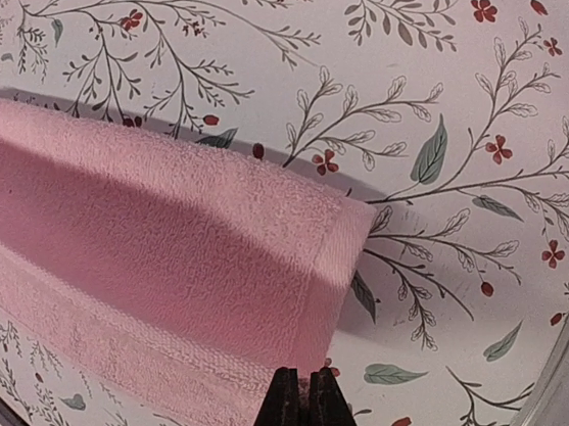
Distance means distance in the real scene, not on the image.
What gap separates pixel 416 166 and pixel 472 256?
5.2 cm

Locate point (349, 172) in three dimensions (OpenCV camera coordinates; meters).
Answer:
(0.030, -0.019, 0.159)

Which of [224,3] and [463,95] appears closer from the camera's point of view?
[463,95]

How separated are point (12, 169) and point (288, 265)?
7.78 inches

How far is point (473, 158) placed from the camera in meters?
0.148

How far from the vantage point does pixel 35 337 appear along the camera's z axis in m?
0.196

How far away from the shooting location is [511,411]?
143mm

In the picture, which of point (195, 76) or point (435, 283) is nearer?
point (435, 283)

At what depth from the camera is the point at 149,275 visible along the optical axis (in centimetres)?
16.6

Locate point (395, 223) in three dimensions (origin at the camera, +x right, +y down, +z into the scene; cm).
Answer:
(5.1, 0.5, 15.6)

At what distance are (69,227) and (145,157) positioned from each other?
0.066 metres

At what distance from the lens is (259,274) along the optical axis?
157mm

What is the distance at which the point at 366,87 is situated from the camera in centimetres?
15.8

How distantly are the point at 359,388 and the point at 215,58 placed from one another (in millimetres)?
187

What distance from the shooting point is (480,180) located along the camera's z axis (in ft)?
0.485

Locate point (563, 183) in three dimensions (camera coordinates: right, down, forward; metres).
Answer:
(0.143, -0.014, 0.139)

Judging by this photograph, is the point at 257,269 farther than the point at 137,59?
No

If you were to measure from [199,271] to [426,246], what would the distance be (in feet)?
0.354

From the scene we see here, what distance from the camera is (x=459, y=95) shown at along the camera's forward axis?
14.9 cm

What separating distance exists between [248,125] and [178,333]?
10.9cm

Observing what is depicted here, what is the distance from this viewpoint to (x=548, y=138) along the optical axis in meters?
0.140
